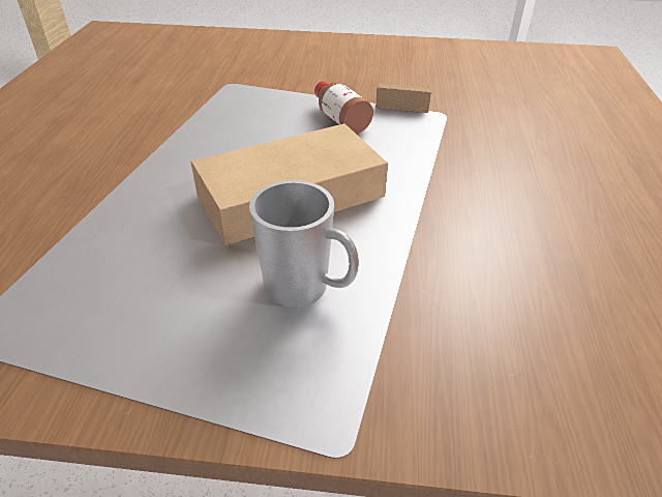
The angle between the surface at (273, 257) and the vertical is 4 deg.
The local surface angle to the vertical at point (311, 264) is 4 deg.
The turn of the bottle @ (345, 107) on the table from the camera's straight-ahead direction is 31 deg.
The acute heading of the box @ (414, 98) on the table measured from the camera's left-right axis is 10 deg.
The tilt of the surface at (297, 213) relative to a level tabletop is 87 deg.
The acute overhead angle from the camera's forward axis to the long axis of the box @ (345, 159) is 62 deg.
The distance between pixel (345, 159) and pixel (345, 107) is 16.3 centimetres.
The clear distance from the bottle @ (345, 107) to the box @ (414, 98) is 4.5 centimetres.
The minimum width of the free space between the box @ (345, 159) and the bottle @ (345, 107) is 5.5 centimetres.
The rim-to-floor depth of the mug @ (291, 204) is 10.4 centimetres.
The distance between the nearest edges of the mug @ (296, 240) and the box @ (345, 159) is 5.8 centimetres.
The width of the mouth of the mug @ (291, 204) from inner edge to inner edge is 7.2 centimetres.
